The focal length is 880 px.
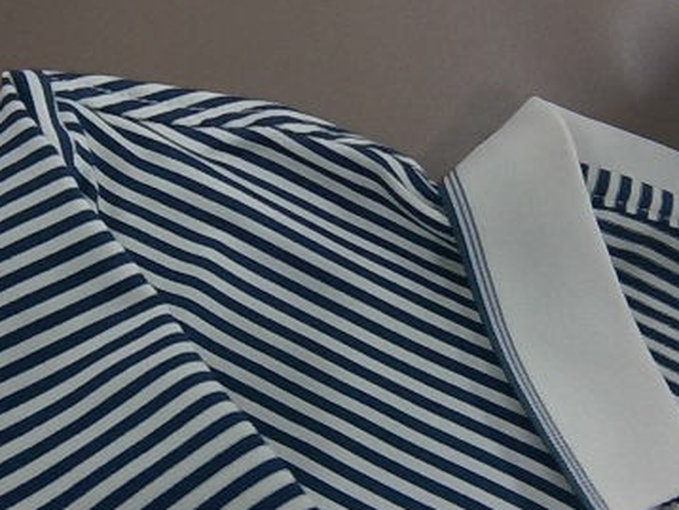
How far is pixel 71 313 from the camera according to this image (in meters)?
0.205

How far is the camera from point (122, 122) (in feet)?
0.766

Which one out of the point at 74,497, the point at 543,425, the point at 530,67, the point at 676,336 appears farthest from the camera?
the point at 530,67

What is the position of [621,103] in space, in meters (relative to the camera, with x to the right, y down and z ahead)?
(0.089, -0.048, 0.286)

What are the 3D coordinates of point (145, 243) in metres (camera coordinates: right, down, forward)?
(-0.050, -0.003, 0.225)

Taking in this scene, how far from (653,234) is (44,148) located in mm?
170

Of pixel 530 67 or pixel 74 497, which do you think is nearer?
pixel 74 497

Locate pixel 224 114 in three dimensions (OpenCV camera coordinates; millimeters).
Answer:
(-32, -39, 244)

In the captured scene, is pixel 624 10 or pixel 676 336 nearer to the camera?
pixel 676 336

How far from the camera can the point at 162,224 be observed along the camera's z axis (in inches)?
8.97

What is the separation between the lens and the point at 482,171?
245mm

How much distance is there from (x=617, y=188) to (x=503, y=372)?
0.219 ft

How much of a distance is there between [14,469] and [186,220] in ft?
0.248

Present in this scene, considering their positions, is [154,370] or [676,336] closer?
[154,370]

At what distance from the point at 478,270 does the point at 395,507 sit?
0.214 feet

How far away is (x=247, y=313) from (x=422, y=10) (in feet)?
0.384

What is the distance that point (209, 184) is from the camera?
234 mm

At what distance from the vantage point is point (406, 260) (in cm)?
24.4

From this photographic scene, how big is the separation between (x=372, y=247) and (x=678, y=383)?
0.093 meters

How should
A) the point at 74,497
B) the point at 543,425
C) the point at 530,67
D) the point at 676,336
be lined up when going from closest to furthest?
the point at 74,497, the point at 543,425, the point at 676,336, the point at 530,67

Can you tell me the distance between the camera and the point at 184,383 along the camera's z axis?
199 mm

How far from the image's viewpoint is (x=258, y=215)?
0.773 ft

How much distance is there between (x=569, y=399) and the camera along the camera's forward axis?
0.233m
